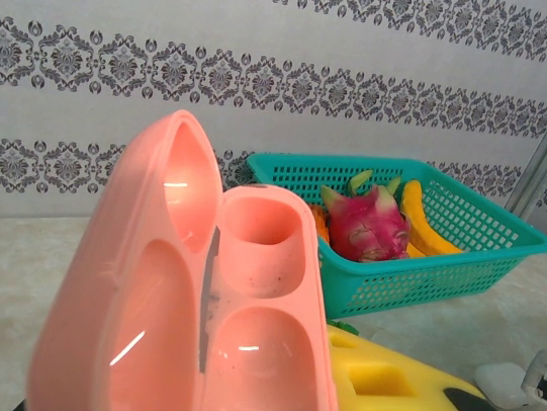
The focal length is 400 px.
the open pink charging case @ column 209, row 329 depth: 6.7 cm
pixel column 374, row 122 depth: 63.6 cm
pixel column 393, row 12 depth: 55.1 cm
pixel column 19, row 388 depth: 30.5 cm
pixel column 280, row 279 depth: 7.7 cm
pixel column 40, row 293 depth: 39.2 cm
